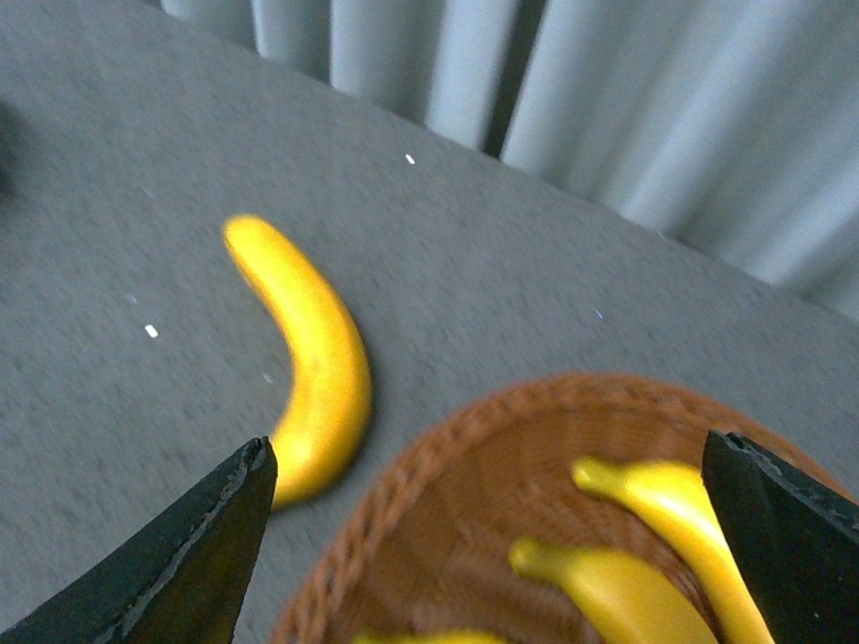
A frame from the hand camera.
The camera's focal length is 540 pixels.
<question>Tell me if the gripper is on the right or left side of the wicker basket at pixel (416, 564) as shown in the photo.</question>
<answer>right</answer>
<question>To come in line with the gripper, should the yellow banana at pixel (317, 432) be moved right or left in this photo?</question>
<answer>right</answer>
<question>Based on this camera view, which vertical direction (down or up) decreases the gripper's distance from the wicker basket at pixel (416, 564)?</question>
<answer>down</answer>
<question>Would advancing the gripper 8 cm along its pointing direction leave the fingertips short of the point level with the yellow banana? Write 1 for yes and 0 for no.</question>
<answer>1</answer>
<question>Which way, up or down in the image, would the yellow banana have to slide to end up at the wicker basket at pixel (416, 564)?</question>
<answer>down</answer>
